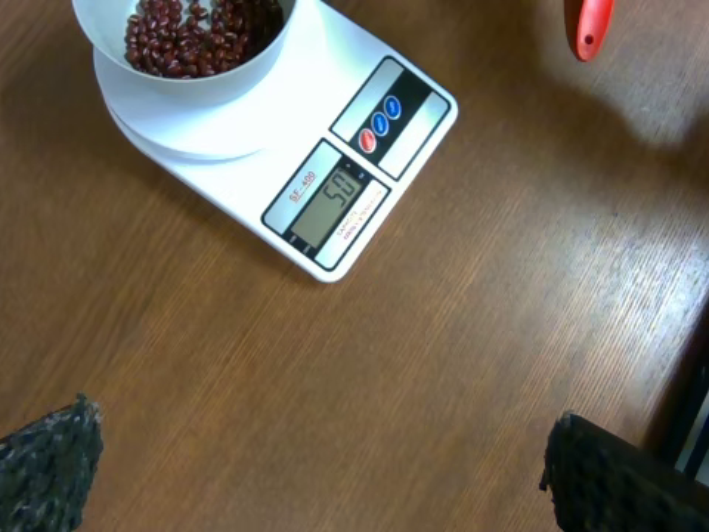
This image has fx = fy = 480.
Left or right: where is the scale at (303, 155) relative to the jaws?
Left
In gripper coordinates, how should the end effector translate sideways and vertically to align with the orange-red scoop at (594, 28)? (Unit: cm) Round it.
Right 19 cm and up 8 cm
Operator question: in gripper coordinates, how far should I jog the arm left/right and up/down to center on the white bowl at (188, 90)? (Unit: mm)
Left 75 mm and up 45 mm
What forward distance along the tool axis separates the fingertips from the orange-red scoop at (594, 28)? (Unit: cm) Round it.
Approx. 32 cm
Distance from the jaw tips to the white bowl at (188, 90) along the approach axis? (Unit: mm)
Approx. 195 mm
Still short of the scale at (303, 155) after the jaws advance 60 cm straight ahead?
No
